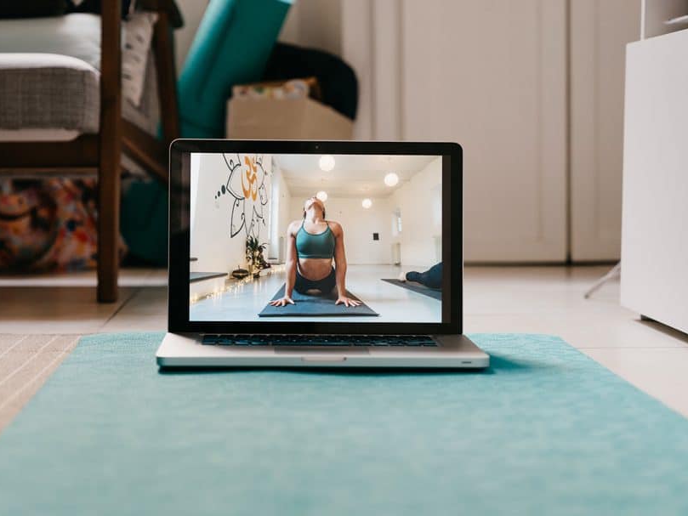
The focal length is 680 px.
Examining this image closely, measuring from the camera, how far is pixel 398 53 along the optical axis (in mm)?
2367

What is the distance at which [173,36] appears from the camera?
1.86 metres

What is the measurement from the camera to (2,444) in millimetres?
474

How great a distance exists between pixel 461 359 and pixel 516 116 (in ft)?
6.07

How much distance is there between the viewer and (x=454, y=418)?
559mm

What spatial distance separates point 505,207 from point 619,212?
42cm

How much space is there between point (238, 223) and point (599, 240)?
6.48 feet

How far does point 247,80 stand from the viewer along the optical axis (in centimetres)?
214

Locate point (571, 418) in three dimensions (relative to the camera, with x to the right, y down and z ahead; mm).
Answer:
(188, 133, 567)

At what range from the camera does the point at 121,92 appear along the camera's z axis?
1.30 metres

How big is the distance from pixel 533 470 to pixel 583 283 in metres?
1.43

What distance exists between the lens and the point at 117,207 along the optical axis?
4.28ft

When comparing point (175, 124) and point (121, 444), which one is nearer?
point (121, 444)

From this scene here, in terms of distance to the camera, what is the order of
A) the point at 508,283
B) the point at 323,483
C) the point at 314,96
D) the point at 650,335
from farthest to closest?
the point at 314,96
the point at 508,283
the point at 650,335
the point at 323,483

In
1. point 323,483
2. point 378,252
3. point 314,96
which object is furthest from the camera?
point 314,96

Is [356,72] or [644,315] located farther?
[356,72]

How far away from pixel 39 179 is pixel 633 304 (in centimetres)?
175

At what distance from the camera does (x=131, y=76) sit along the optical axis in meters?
1.56

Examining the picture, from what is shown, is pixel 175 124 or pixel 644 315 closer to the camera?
pixel 644 315

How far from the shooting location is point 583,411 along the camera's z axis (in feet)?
1.93

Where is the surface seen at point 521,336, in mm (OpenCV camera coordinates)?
(247, 109, 951)

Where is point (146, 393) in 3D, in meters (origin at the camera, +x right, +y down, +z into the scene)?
(-0.18, 0.12, 0.62)

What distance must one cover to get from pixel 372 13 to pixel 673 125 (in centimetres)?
157
